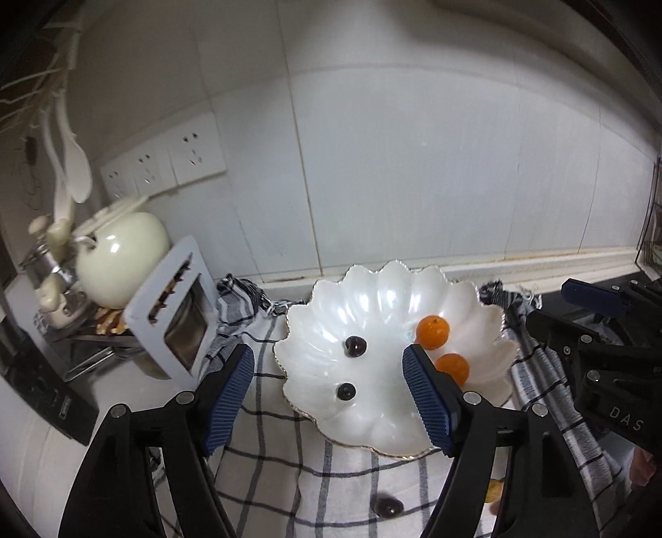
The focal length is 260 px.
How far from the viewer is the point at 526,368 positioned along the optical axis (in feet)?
0.834

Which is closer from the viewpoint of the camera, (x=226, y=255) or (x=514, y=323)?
(x=514, y=323)

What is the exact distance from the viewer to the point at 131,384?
319 mm

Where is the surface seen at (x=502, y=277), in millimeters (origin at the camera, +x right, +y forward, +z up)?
(328, 397, 7)

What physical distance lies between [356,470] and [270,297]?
0.987 ft

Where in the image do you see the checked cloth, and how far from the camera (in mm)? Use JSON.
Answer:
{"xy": [281, 455], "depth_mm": 233}

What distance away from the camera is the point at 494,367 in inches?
9.40

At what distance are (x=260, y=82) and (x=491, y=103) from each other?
1.039 ft

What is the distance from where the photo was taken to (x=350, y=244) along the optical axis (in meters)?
0.388

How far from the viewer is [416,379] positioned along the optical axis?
0.321 feet

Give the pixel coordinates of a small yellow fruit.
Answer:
(495, 491)

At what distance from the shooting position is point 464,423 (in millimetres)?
65

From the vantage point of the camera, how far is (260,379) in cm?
32.4

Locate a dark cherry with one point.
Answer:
(388, 505)

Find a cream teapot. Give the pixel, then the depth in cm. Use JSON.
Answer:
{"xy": [124, 256], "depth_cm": 24.0}

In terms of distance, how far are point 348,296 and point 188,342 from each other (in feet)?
0.827

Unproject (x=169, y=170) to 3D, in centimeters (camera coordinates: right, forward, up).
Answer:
(-23.9, 30.1, 16.6)

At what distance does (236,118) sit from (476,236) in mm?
407

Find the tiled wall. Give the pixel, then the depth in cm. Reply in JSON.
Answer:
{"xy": [414, 186], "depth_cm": 32.7}

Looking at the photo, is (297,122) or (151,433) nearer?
(151,433)

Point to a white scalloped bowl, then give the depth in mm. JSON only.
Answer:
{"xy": [385, 298], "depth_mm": 380}

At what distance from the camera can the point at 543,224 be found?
1.121 feet

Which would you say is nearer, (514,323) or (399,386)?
(399,386)
